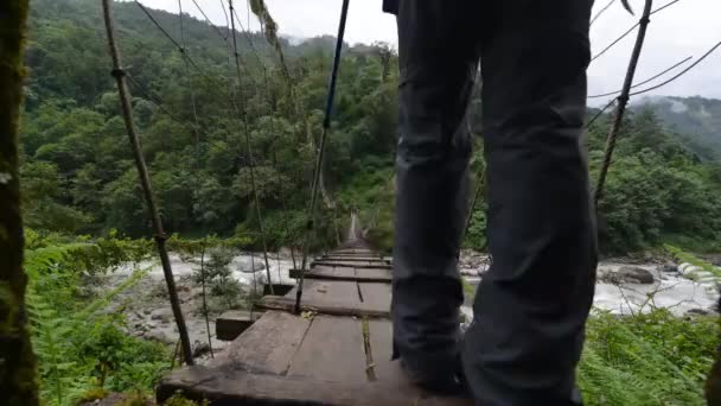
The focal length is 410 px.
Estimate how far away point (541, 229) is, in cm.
105.2
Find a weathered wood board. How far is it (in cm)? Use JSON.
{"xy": [267, 344], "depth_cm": 147.8}
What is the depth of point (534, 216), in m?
1.060
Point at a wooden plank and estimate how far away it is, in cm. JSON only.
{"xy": [323, 306], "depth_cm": 186.9}
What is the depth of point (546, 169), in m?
1.057
